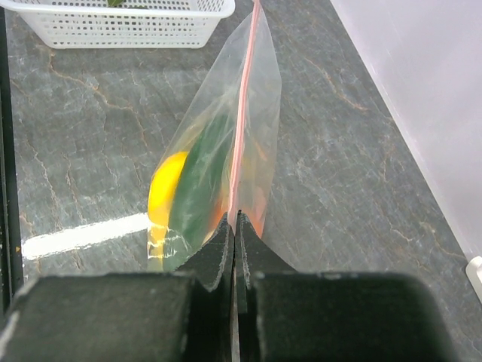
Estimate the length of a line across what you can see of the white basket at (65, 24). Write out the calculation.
Physical size ~ 28.5 cm
Opposite edges: (28, 24), (217, 24)
Apparent size = 217 - 28 = 189 px
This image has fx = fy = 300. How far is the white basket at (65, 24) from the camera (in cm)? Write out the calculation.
Depth = focal length * physical size / apparent size = 300 * 28.5 / 189 = 45.2 cm
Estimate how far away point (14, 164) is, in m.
0.414
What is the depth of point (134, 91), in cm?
50.6
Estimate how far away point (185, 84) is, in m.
0.538
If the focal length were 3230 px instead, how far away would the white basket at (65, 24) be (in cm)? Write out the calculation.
Depth = focal length * physical size / apparent size = 3230 * 28.5 / 189 = 487.1 cm
